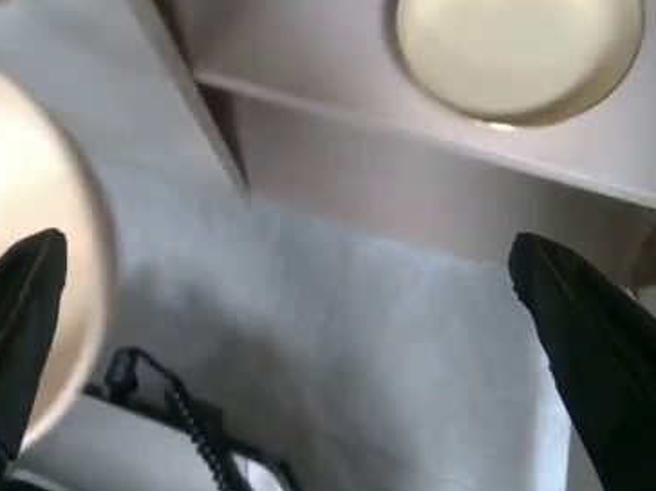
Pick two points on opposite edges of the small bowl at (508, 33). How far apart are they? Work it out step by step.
True size ≈ 14.9 cm
Endpoints: (394, 33), (642, 33)
Size in the image = 642 - 394 = 248 px
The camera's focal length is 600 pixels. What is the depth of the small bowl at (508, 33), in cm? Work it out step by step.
Depth = focal length × true size / size in the image = 600 × 14.9 / 248 = 36.0 cm
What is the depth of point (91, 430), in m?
0.77
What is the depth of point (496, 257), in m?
0.61
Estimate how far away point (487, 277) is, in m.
0.73
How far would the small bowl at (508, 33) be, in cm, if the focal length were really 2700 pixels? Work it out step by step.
Depth = focal length × true size / size in the image = 2700 × 14.9 / 248 = 162.2 cm
